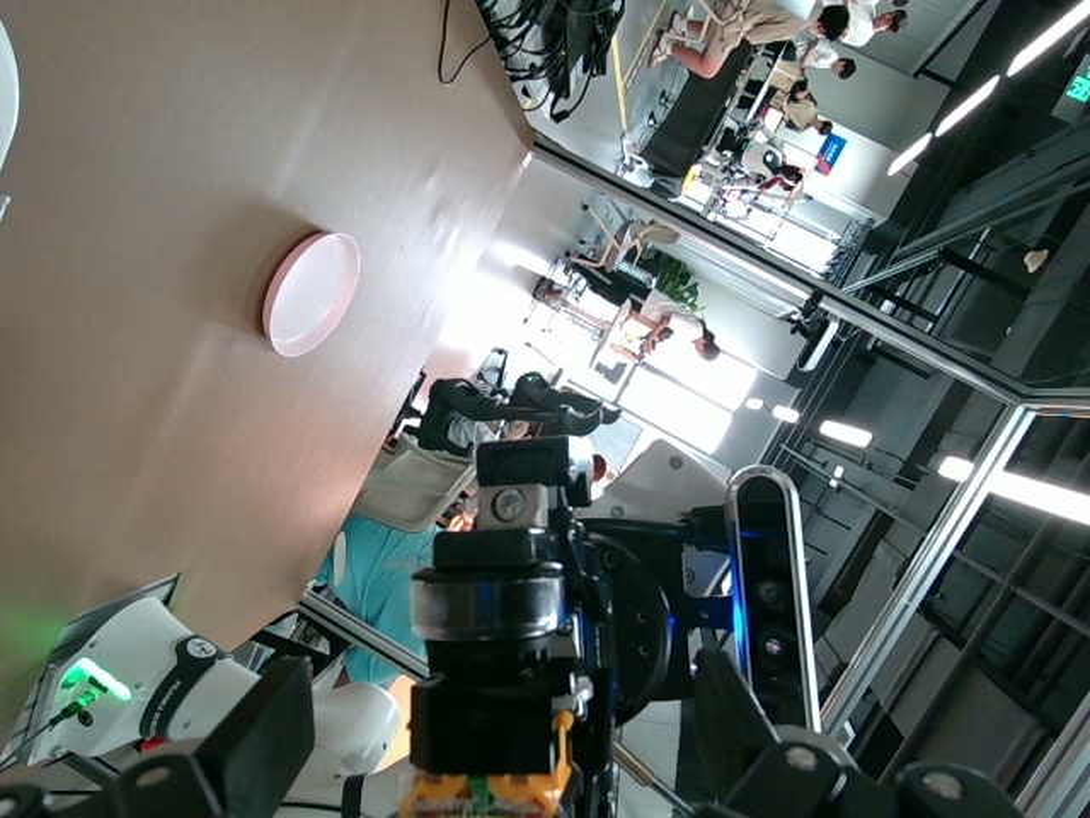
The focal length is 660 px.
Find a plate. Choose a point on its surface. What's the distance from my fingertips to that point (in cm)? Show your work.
Where the fingertips would meet: pixel (508, 666), depth ≈ 16.4 cm
Plate: pixel (312, 288), depth ≈ 87.5 cm
Forward = object depth − fingertip depth = 87.5 − 16.4 = 71.1 cm
Right of the fingertips ≈ -30.6 cm
Down from the fingertips ≈ -23.2 cm
Straight-line distance = √(forward² + right² + down²) = √(71.1² + (-30.6)² + (-23.2)²) = 80.8 cm
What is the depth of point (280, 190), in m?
0.746
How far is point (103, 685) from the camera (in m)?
0.794
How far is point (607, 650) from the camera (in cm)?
26.3
